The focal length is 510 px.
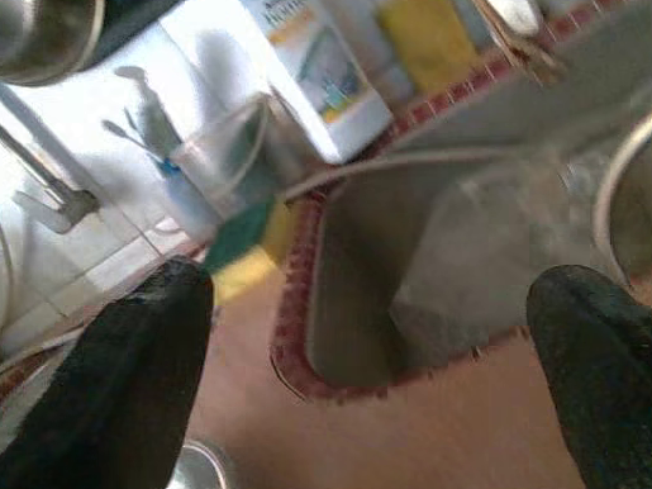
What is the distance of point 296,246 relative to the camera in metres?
0.39

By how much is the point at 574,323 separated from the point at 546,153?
0.39 meters

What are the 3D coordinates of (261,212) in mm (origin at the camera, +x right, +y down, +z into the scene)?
(-53, -26, 417)

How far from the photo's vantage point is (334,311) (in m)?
0.35

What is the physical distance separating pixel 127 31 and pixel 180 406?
0.52 m

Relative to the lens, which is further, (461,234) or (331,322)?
(461,234)

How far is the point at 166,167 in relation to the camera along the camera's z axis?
1.713ft

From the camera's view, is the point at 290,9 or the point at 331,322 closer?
the point at 331,322

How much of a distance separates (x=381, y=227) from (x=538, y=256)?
14.7cm

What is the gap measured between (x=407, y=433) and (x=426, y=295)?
21.4cm

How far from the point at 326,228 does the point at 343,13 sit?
0.721 ft

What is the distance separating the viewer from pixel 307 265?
364 millimetres

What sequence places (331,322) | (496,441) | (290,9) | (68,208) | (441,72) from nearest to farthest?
1. (496,441)
2. (331,322)
3. (290,9)
4. (441,72)
5. (68,208)

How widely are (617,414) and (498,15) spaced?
444mm

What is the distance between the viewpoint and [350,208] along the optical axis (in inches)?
18.65

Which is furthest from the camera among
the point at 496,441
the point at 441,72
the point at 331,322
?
the point at 441,72

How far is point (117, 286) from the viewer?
66.5 cm

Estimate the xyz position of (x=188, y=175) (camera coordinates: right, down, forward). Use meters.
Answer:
(-0.133, -0.065, 0.493)

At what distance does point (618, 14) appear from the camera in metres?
0.42

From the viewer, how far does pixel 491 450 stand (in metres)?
0.15

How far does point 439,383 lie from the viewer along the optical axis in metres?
0.18

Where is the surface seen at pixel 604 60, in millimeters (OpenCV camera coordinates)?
(232, -153, 429)

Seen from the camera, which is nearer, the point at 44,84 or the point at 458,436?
the point at 458,436
